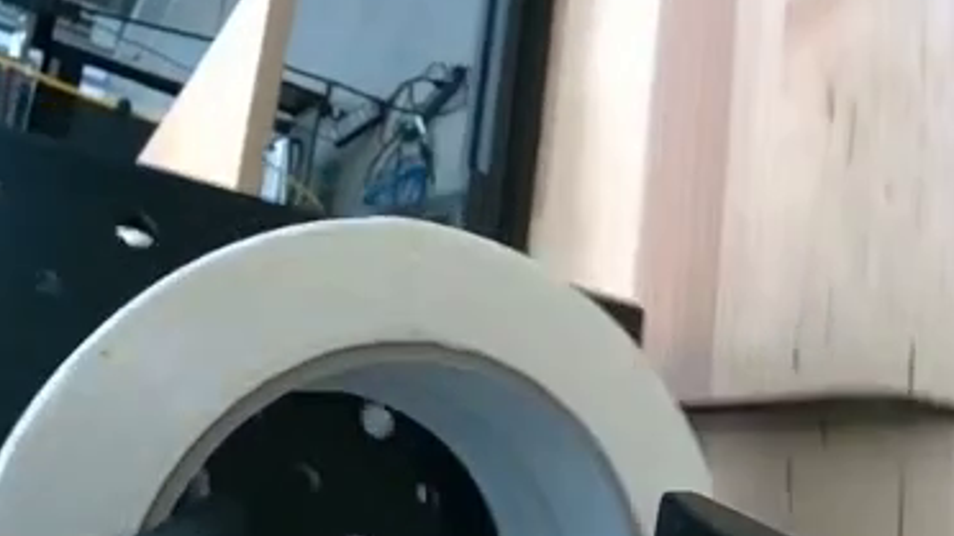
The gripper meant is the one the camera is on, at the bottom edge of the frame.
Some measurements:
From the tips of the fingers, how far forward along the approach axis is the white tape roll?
10 mm
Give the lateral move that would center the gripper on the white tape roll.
10 mm left
